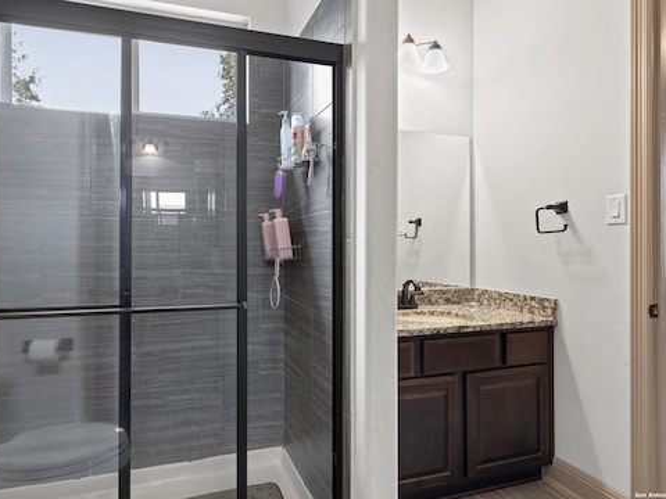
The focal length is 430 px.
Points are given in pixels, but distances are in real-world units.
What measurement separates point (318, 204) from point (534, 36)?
1.61 m

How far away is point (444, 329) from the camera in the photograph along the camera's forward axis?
2.03 m

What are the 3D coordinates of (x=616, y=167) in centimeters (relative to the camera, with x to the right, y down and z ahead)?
(123, -36, 201)

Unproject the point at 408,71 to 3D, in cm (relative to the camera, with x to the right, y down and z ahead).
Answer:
(45, -109, 267)

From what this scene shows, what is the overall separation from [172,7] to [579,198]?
2.35m

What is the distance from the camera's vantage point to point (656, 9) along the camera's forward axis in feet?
6.14

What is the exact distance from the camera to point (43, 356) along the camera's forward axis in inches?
69.3

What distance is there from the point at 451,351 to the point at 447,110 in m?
1.56

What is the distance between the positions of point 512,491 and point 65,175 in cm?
258

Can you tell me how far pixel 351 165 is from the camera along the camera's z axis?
1625 millimetres

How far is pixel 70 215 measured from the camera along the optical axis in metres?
1.78

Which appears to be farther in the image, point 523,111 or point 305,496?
point 523,111

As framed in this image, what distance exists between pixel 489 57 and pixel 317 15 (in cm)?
130

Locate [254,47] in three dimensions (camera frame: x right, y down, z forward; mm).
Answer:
(-295, -751, 1574)

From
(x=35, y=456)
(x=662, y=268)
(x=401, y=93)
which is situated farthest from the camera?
(x=401, y=93)

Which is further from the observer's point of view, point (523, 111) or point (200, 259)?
point (523, 111)

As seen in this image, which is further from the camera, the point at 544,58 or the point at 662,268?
the point at 544,58

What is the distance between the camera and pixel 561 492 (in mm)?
2210

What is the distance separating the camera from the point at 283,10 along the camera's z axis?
2.50 metres

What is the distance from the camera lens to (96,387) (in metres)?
1.82

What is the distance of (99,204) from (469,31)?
2489 millimetres

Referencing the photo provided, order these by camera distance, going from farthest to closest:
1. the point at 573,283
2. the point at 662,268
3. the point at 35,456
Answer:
the point at 573,283, the point at 662,268, the point at 35,456

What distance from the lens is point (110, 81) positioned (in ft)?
5.44
